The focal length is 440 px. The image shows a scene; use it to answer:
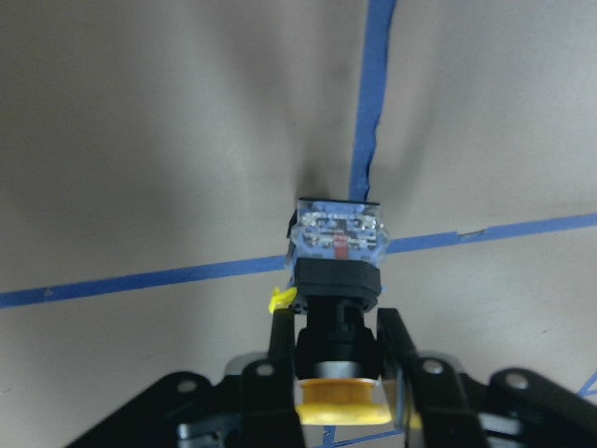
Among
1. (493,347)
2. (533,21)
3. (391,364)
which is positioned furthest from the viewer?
(493,347)

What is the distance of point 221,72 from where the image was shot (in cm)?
14.5

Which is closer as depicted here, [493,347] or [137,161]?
[137,161]

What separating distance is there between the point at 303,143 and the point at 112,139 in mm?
69

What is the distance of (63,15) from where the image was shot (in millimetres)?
125

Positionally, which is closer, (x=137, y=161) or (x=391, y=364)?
(x=391, y=364)

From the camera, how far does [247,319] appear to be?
9.33 inches

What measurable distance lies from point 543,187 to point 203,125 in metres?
0.163

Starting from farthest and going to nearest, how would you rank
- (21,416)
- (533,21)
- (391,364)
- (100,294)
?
(21,416)
(100,294)
(533,21)
(391,364)

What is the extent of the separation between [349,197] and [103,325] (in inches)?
5.43

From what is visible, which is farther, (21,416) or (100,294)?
(21,416)

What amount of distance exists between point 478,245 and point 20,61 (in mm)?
214

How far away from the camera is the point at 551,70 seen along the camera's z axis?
0.169 metres

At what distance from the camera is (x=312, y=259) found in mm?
155

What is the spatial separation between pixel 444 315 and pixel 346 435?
16.1cm

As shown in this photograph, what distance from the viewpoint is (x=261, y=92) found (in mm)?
152

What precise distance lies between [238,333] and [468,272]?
13.4 cm

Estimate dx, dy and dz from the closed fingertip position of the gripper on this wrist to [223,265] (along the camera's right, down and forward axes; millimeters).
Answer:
(-50, -18, 46)

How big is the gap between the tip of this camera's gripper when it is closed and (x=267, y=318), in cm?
8.8

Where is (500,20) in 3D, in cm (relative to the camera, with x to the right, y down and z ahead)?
(6.8, -7.0, 15.1)

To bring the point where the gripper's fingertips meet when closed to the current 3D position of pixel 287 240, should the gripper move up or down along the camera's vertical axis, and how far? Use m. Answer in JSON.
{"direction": "up", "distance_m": 0.030}

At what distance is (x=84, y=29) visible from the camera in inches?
5.06

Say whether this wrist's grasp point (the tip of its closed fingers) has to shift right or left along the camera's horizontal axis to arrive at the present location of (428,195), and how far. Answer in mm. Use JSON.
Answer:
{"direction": "right", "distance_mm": 45}

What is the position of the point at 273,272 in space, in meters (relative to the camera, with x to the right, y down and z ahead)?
(-0.015, 0.025, 0.215)

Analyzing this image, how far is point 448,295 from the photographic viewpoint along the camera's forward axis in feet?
0.848

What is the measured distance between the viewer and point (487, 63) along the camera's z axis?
0.161m

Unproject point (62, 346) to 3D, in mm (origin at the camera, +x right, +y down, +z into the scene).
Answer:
(-124, 64, 223)
